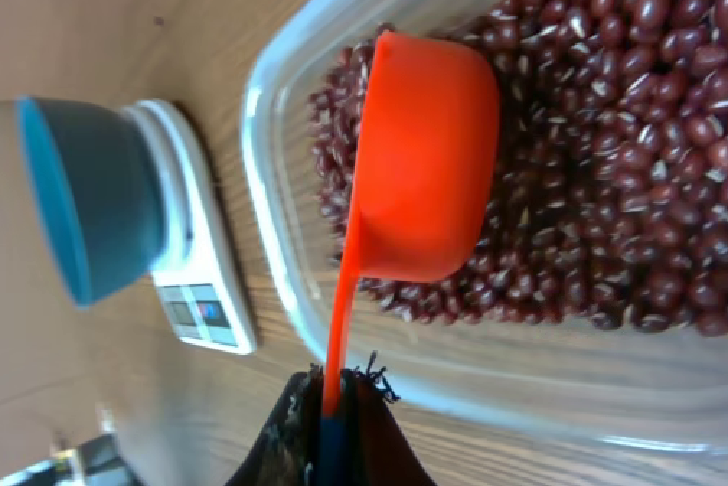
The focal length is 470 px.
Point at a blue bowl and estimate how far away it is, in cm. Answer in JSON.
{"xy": [84, 147], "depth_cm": 30.7}
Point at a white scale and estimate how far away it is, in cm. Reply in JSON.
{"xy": [199, 289], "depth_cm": 38.2}
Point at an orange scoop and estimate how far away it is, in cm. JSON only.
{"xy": [430, 114], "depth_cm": 10.0}
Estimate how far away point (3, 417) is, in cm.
97.4
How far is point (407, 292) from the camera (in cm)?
16.3
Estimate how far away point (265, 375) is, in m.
0.38
